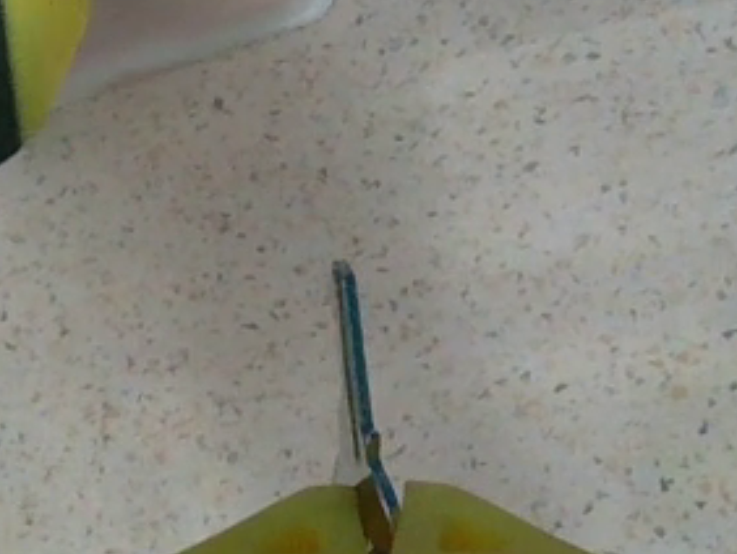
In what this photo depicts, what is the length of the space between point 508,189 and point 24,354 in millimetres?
164

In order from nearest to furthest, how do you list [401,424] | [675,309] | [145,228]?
[675,309], [401,424], [145,228]

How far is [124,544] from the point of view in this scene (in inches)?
12.43

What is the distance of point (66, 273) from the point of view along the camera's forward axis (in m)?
0.328

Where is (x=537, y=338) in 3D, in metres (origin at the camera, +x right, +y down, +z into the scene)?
(0.045, 0.016, 0.275)

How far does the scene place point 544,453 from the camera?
0.898ft

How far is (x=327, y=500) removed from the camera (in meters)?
0.089

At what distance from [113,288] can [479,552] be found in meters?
0.257

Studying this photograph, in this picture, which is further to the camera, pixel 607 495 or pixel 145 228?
pixel 145 228

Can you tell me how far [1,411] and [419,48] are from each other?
0.177m

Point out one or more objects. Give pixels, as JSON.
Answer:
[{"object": "key", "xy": [359, 388]}]

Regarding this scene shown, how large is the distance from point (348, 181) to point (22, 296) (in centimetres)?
11.8

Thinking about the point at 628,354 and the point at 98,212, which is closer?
the point at 628,354

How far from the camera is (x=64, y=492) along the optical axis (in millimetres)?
324

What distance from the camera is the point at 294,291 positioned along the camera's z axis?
0.301m

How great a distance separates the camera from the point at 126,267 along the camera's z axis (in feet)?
1.051

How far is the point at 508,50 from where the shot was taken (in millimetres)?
281

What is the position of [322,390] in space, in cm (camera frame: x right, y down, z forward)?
(-1.3, 3.2, 29.6)
